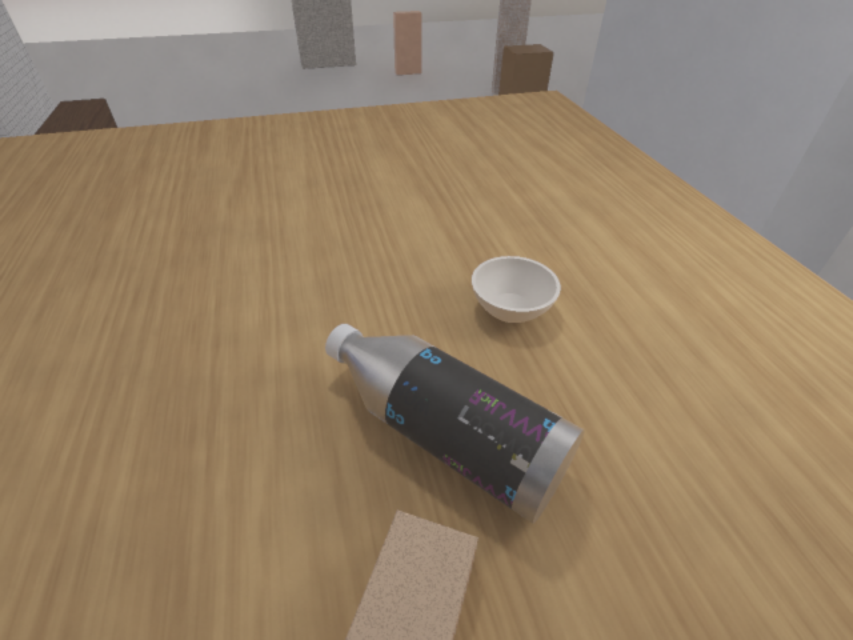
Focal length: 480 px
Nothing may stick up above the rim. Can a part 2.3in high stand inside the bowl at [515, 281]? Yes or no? No
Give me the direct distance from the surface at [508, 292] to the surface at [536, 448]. 9.0in
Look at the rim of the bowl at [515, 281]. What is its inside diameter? 3.0in
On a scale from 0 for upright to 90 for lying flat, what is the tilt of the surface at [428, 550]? 90°
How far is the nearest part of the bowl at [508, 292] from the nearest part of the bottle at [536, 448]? 3.2in
